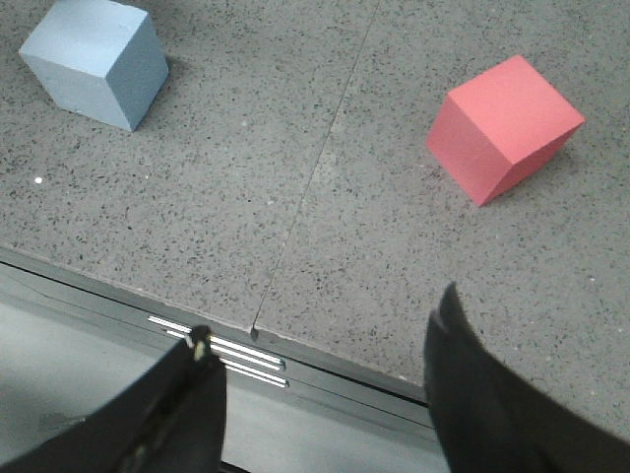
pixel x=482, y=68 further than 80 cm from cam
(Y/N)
N
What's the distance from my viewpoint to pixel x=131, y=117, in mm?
I'd say 344 mm.
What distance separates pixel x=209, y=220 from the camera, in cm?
33.0 cm from the camera.
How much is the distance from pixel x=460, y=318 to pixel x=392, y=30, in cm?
Around 34.4 cm, point to point.
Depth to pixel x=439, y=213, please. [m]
Its depth is about 0.337 m.
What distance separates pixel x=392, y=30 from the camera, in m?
It's about 0.401 m away.
